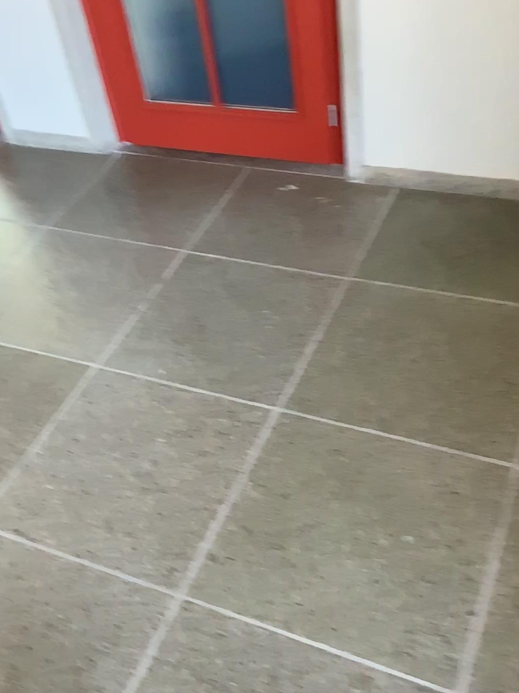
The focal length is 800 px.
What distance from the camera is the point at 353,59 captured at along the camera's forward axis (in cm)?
305

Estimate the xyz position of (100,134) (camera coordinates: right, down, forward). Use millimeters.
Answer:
(-760, -1010, 3816)

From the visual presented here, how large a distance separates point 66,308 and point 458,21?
1.76 meters

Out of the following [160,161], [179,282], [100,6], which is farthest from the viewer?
[160,161]

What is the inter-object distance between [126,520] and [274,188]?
172 centimetres

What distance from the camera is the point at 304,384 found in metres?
2.59

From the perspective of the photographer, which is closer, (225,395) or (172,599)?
(172,599)

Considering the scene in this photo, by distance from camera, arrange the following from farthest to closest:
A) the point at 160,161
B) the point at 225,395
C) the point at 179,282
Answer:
the point at 160,161 → the point at 179,282 → the point at 225,395

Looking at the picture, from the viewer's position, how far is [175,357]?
9.05 feet

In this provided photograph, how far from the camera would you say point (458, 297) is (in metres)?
2.79

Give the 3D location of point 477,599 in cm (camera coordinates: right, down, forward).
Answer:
(54, 62, 198)

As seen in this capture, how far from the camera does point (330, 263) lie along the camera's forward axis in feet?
9.93

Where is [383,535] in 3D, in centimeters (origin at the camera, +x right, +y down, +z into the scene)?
(33, 50, 215)

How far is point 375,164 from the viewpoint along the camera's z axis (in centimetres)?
333

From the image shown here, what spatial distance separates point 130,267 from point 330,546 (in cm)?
150

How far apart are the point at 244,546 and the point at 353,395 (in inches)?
24.4

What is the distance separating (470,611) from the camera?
196cm

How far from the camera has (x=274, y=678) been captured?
74.8 inches

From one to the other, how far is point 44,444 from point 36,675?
0.76 m

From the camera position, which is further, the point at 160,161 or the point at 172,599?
the point at 160,161

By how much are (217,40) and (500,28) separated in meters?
1.16

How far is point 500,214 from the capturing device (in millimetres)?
3107
